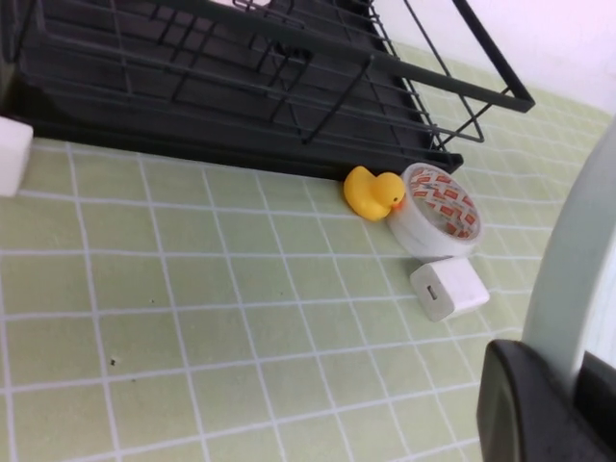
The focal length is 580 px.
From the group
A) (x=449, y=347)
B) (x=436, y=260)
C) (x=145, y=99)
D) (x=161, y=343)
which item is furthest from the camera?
(x=436, y=260)

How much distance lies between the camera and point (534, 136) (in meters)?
0.848

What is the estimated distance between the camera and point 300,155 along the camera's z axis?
0.487 meters

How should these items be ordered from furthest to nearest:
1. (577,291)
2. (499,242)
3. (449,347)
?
(499,242), (449,347), (577,291)

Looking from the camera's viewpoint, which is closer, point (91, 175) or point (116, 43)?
point (91, 175)

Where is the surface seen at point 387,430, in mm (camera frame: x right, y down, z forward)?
(56, 131, 400)

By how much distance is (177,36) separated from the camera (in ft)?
1.594

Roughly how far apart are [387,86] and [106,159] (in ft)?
1.097

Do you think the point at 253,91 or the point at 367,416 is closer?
the point at 367,416

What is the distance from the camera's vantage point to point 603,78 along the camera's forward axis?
1.016 metres

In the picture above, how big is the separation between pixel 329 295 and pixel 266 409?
0.113 meters

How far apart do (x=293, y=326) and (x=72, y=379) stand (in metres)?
0.152

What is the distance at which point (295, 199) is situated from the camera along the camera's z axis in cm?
48.9

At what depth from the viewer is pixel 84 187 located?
38.5 centimetres

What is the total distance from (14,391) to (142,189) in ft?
0.538

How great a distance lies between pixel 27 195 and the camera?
35.9 cm

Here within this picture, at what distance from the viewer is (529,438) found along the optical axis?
3.10 inches

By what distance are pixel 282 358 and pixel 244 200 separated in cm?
13.3

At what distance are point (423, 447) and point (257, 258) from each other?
17.7 cm

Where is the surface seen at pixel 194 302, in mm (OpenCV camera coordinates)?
(-72, 41, 378)

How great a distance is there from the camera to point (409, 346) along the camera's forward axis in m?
0.459

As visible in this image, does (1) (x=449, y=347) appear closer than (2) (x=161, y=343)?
No

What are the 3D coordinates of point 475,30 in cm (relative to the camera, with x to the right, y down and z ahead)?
(17.2, -21.0, 58.9)
